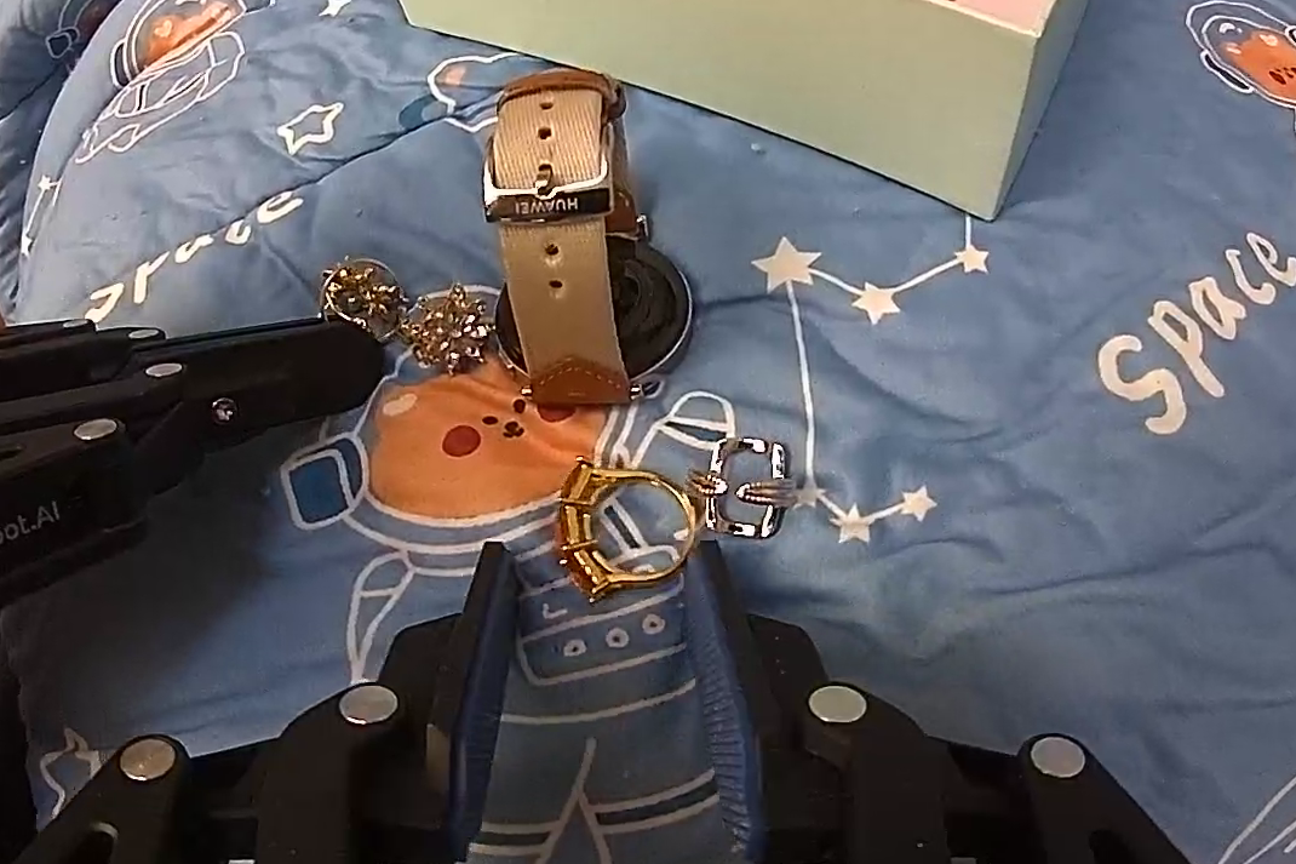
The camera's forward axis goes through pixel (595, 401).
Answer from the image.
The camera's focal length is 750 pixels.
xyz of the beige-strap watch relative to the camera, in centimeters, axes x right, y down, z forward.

(-0.6, -3.0, 10.6)

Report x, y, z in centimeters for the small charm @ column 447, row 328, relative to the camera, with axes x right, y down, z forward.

(-3.1, -0.9, 15.3)

